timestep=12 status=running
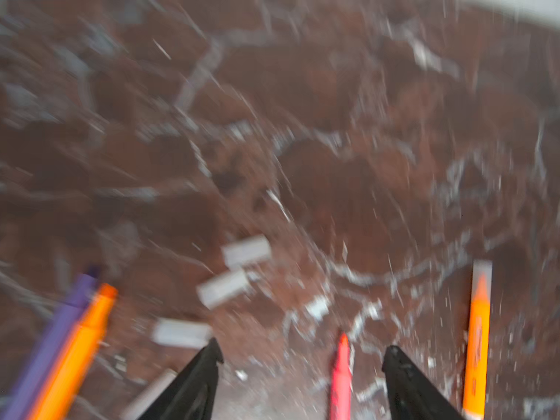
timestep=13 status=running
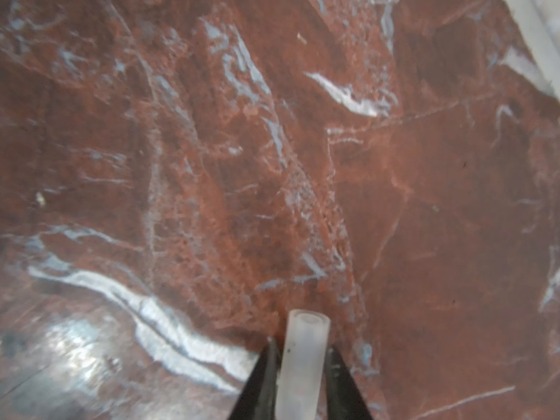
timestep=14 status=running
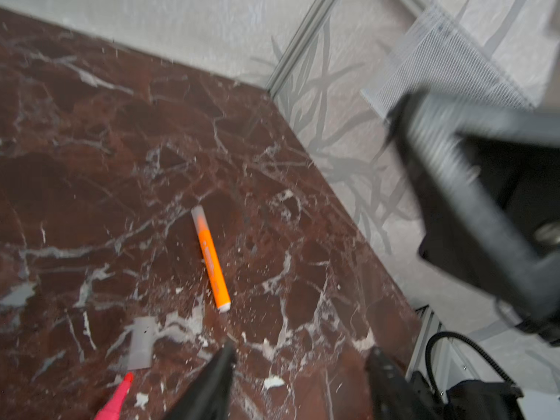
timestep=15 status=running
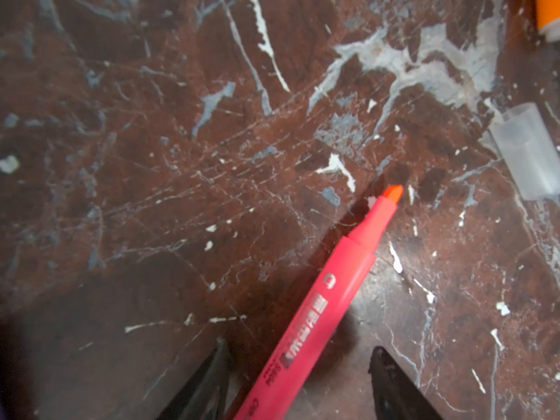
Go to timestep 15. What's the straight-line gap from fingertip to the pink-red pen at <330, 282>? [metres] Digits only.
0.032
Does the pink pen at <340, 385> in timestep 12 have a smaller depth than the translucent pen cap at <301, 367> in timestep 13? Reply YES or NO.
NO
